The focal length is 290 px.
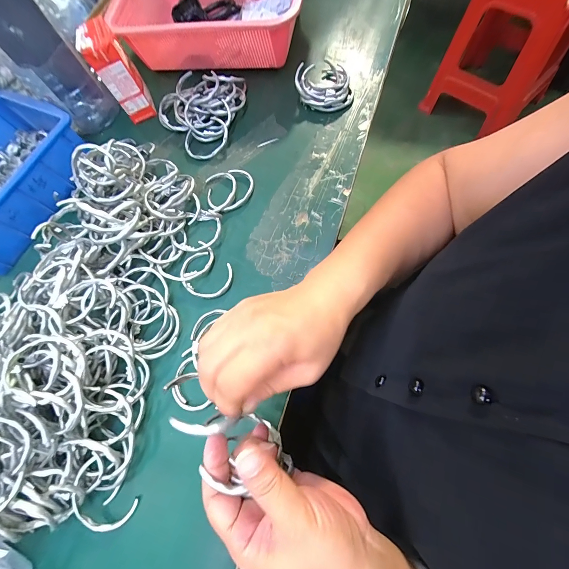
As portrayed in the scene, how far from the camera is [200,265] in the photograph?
0.356 m

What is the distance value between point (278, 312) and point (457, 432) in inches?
4.98

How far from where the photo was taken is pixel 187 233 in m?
0.373

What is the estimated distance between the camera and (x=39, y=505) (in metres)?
0.254

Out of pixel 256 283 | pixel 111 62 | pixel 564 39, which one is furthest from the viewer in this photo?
pixel 564 39

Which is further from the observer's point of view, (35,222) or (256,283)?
(35,222)

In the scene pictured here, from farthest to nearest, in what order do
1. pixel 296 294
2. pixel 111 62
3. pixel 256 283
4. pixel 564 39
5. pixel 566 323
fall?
pixel 564 39
pixel 111 62
pixel 256 283
pixel 296 294
pixel 566 323

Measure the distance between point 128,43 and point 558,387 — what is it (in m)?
0.628

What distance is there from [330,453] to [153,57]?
63.7 centimetres

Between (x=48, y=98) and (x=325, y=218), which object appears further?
(x=48, y=98)

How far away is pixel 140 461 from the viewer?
0.292 m

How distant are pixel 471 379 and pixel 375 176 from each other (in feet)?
3.676

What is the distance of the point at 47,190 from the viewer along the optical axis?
0.397 m

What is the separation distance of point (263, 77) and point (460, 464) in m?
0.541

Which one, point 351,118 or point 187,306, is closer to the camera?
point 187,306

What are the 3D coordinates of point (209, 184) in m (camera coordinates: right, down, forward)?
(-0.105, -0.139, 0.398)

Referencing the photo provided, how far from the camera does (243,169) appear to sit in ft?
1.301

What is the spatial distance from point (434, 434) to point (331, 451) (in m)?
0.220

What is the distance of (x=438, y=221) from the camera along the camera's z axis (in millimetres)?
256

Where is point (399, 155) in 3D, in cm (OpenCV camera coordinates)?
(47.3, -53.1, 118.0)

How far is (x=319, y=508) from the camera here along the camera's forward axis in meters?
0.171

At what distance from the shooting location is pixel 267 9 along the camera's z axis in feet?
1.469

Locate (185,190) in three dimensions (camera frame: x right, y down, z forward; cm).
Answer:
(-12.9, -12.2, 37.2)
